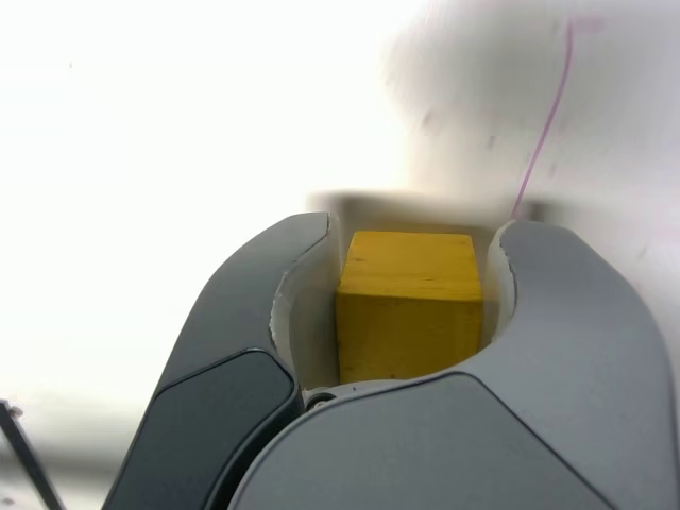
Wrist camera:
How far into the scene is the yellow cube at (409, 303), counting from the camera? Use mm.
About 111 mm from the camera.
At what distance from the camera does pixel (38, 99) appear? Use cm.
Estimated at 16 cm.
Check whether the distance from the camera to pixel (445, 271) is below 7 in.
Yes.
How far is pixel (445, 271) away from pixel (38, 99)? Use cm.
Somewhere around 17 cm.
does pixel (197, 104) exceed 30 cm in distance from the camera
No.
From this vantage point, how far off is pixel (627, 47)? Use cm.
Somewhere near 12 cm.
